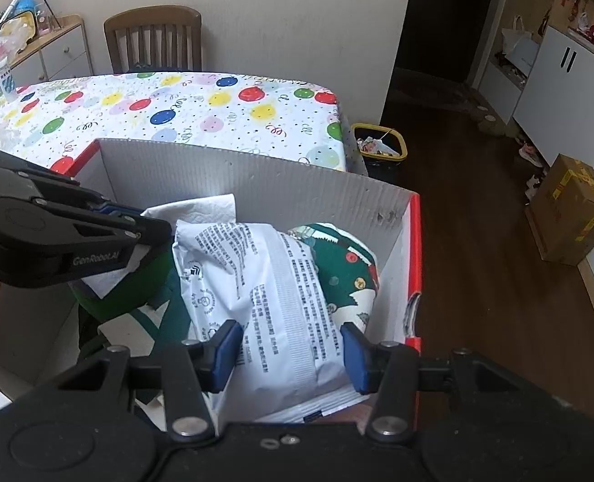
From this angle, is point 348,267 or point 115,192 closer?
point 348,267

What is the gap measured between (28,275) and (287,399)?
11.1 cm

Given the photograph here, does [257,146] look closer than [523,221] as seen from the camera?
Yes

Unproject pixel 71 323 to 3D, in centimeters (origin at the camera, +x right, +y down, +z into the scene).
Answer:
(-20.3, 7.3, 24.8)

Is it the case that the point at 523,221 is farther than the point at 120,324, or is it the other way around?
the point at 523,221

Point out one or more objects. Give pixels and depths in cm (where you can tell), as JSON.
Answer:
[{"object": "brown carton", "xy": [571, 209], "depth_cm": 114.1}, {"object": "yellow-rimmed bin", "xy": [382, 148], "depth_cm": 129.1}, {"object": "puffy white packet", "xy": [280, 286], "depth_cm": 13.5}, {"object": "wooden chair", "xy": [154, 36], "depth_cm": 106.0}, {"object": "paper towel", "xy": [203, 209]}]

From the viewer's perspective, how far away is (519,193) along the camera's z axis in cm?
165.0

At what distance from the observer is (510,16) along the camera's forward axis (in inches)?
71.93

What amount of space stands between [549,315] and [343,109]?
4.134 feet

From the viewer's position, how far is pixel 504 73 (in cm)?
200.3

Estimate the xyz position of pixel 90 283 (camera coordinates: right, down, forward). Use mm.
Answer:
(-130, 26, 184)

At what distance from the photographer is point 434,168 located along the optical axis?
1.680 meters

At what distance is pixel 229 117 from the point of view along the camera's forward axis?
47.2 centimetres

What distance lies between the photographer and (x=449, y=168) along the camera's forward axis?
170.0 centimetres

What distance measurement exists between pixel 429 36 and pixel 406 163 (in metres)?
1.465

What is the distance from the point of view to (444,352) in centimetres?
102.8

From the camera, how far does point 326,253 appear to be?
18.0 cm

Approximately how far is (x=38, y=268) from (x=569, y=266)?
1.940 m
